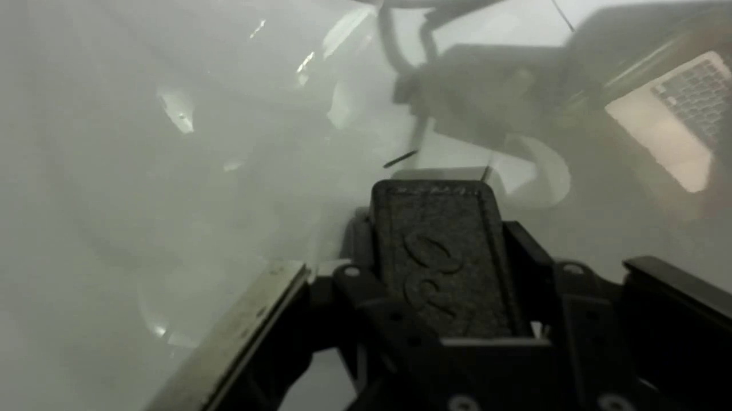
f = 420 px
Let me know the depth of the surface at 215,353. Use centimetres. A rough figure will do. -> 9
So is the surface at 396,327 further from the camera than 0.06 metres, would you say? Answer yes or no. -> Yes
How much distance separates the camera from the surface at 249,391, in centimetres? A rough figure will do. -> 8
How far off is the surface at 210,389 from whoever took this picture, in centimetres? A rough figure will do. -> 8
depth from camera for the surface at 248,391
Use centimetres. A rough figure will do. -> 8
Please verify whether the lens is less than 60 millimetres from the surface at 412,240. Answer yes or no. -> No
